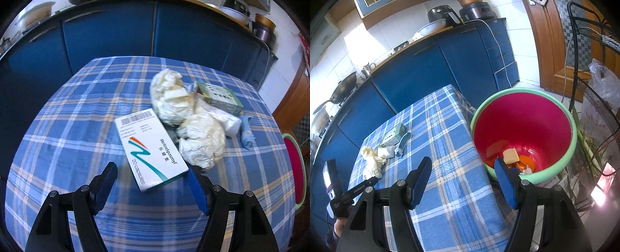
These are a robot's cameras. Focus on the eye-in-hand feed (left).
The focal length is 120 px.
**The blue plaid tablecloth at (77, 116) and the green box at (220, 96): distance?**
From the blue plaid tablecloth at (77, 116) to the green box at (220, 96) it is 9.2 in.

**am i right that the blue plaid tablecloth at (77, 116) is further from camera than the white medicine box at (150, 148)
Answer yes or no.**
Yes

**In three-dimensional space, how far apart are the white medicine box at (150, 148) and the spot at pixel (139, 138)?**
The segment joining the white medicine box at (150, 148) and the spot at pixel (139, 138) has a length of 0.7 in.

